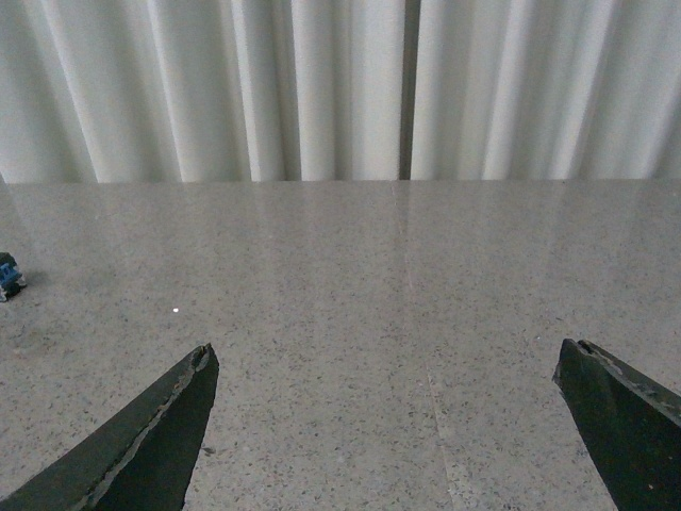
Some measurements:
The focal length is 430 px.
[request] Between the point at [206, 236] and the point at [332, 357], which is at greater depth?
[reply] The point at [206, 236]
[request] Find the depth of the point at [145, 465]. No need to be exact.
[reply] Around 7 centimeters
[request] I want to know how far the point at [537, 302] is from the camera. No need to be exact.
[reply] Around 39 centimeters
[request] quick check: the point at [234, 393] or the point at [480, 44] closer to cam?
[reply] The point at [234, 393]
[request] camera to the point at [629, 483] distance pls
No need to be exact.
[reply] Around 8 centimeters
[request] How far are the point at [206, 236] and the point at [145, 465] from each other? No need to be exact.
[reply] Around 47 centimeters
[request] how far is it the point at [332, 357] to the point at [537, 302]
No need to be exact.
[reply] Around 20 centimeters
